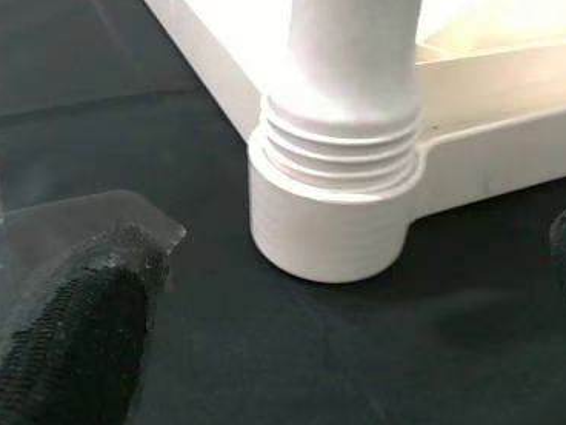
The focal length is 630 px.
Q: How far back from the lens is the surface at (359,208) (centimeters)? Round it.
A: 18 centimeters.
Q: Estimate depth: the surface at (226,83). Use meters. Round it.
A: 0.27 meters.
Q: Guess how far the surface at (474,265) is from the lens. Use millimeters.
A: 220 millimeters.
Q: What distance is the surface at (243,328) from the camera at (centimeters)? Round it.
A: 20 centimeters.
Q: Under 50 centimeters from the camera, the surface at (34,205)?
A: Yes.
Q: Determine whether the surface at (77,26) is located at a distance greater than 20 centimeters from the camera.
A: Yes.
